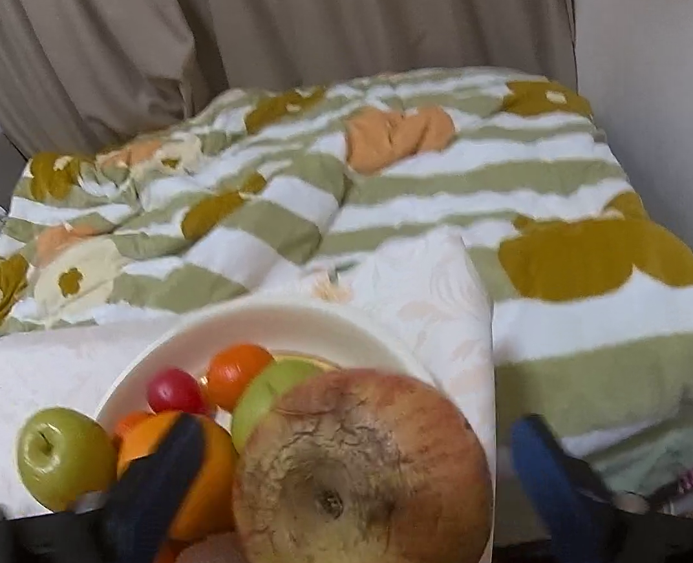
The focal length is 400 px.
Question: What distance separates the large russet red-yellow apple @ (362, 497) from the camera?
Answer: 0.076 meters

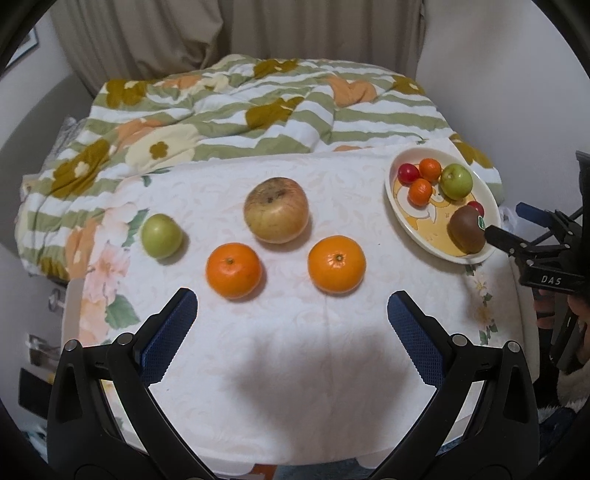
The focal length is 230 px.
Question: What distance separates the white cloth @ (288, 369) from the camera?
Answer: 0.195 meters

